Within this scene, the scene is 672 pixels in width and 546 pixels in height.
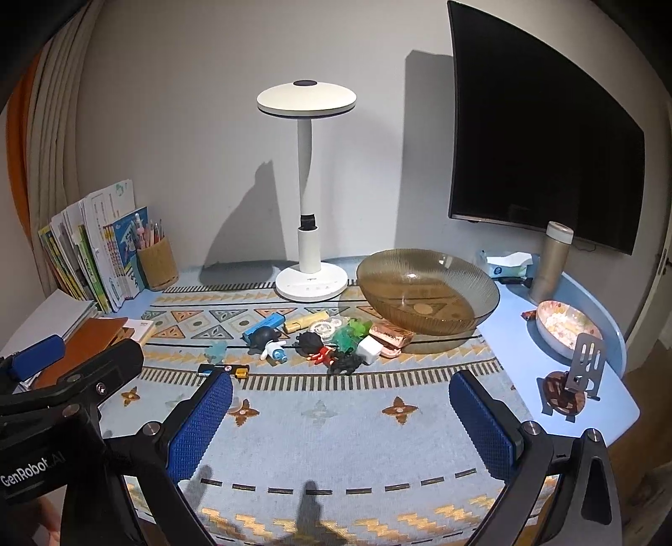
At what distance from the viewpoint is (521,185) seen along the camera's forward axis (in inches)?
17.43

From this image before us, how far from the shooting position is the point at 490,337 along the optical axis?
40.9cm

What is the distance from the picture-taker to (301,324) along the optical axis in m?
0.438

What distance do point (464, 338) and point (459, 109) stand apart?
447 mm

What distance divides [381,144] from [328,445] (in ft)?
1.893

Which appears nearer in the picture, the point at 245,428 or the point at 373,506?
the point at 373,506

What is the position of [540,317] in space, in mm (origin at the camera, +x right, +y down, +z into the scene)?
(419, 41, 418)

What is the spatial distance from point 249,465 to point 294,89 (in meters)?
0.541

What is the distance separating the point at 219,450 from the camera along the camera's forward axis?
0.243 metres

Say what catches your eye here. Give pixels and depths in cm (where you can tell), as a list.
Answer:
- phone stand [576, 387]
- flask [552, 261]: 43.2 cm
- small dish [567, 328]
- monitor [542, 126]

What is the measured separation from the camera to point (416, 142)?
49.9 cm

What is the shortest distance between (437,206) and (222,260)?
1.884 ft

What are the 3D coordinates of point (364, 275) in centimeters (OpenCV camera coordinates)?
(4.9, -4.2, 49.4)

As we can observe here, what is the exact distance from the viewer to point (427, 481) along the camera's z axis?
0.701 feet

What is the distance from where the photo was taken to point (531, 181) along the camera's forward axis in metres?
0.434

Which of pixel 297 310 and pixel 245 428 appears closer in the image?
pixel 245 428

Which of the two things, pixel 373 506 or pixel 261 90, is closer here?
pixel 373 506

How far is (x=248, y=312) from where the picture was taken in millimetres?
486
